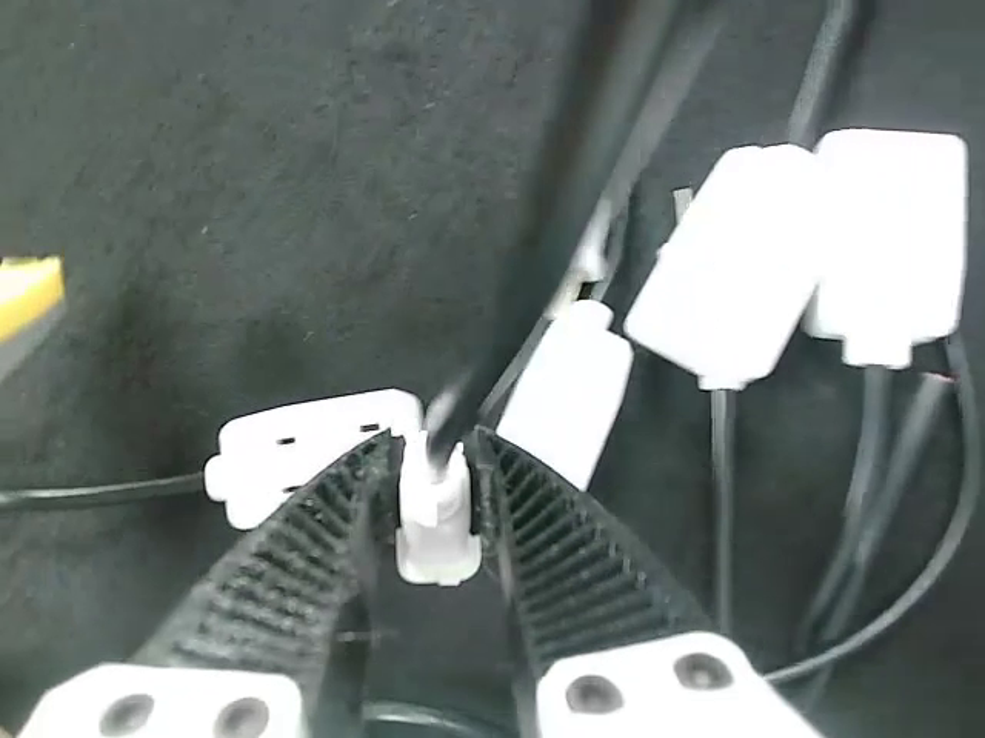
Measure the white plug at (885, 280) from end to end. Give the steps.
Physical size ~ 5.6 cm
Opposite edges: (879, 365), (897, 130)
Size in pixels = sqrt((897 - 879)**2 + (365 - 130)**2) = 236 px
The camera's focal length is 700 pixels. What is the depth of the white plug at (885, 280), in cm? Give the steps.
Distance = focal length * physical size / size in pixels = 700 * 5.6 / 236 = 16.6 cm
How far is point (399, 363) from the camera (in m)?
0.192
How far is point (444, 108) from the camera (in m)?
0.202
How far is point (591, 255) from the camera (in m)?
0.183
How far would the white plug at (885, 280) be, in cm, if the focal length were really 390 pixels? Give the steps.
Distance = focal length * physical size / size in pixels = 390 * 5.6 / 236 = 9.3 cm
